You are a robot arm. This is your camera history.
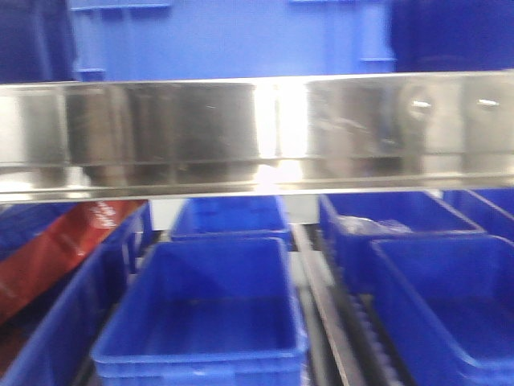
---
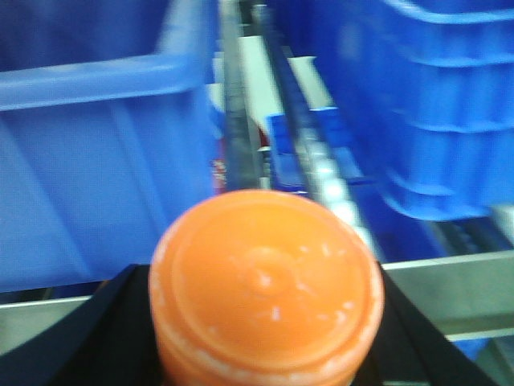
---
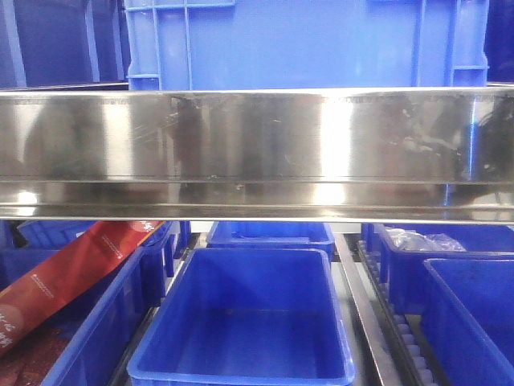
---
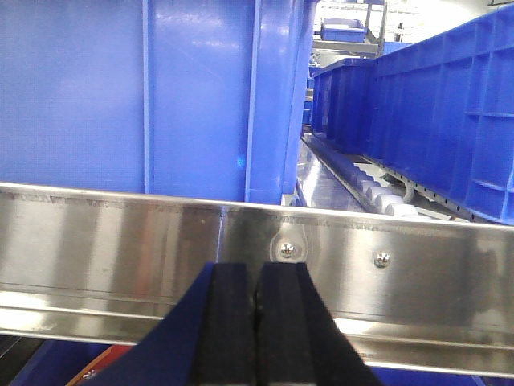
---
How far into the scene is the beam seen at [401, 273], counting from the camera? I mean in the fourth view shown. around 243 millimeters
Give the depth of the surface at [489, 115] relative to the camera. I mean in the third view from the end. around 280 millimeters
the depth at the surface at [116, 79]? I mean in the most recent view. around 246 millimeters
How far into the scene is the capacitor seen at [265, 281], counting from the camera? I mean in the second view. around 78 millimeters
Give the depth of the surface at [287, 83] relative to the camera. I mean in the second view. around 592 millimeters
